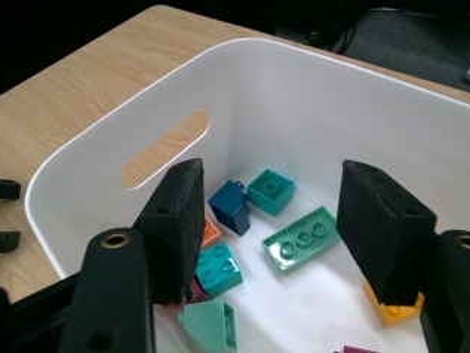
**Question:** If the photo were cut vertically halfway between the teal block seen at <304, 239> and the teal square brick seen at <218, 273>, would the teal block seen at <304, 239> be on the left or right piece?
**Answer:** Right

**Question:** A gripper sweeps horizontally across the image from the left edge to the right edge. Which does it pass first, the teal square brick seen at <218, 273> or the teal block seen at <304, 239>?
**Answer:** The teal square brick

